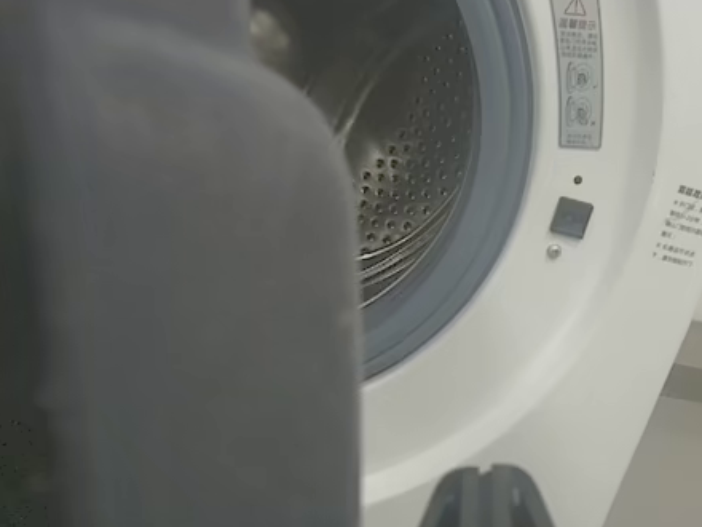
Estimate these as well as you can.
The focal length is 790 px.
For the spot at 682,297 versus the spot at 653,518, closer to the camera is the spot at 682,297.
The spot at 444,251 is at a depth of 46 centimeters.
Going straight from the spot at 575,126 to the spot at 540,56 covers 4 centimeters.
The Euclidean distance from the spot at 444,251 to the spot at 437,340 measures 6 centimeters.
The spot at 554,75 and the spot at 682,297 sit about 15 centimeters from each other.
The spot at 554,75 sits 42 centimeters from the camera.
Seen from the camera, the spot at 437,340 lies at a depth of 47 centimeters.
